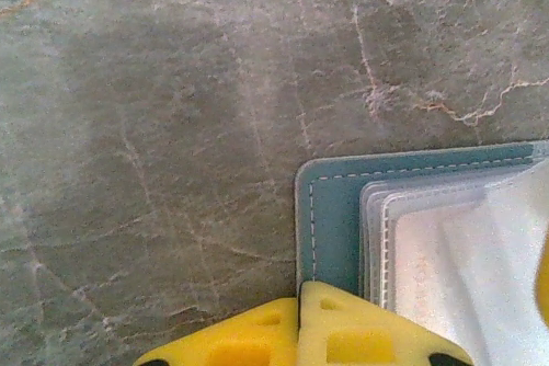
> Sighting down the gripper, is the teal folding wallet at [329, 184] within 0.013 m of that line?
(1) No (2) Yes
(1) No
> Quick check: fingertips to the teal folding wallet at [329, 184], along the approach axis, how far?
0.4 in.
